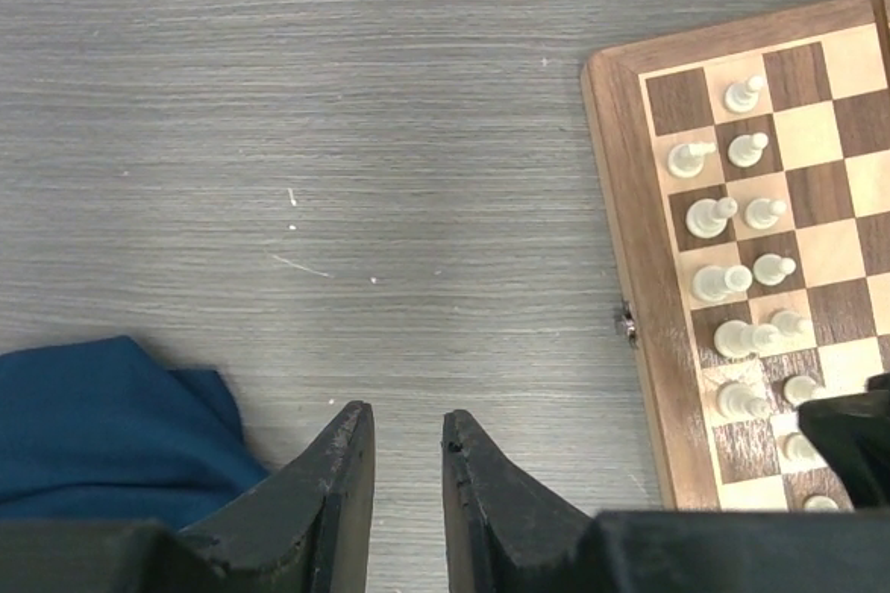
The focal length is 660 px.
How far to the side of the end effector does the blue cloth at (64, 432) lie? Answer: 16.8 cm left
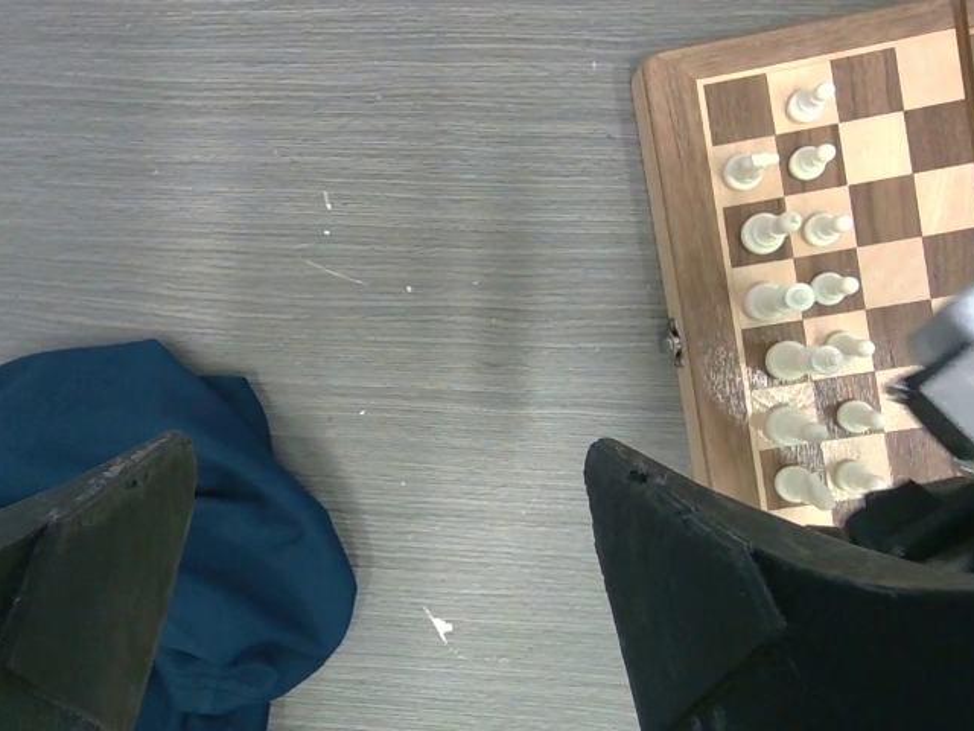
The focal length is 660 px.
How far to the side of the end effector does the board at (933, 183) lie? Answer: 26.1 cm right
